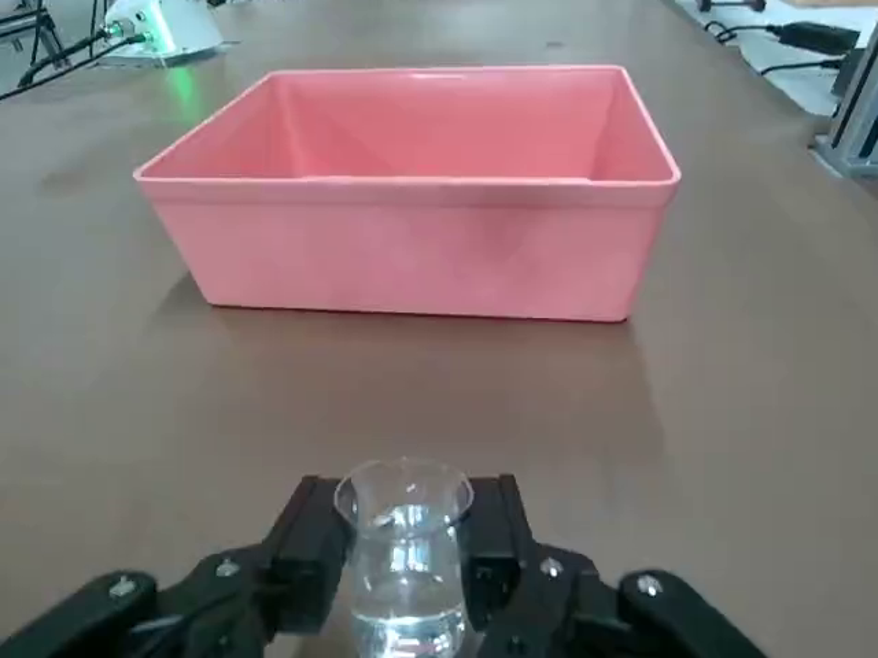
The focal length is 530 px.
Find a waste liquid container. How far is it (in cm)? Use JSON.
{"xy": [409, 192], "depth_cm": 29.6}
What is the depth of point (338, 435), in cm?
28.9
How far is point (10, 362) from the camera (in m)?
0.347
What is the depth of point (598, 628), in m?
0.093
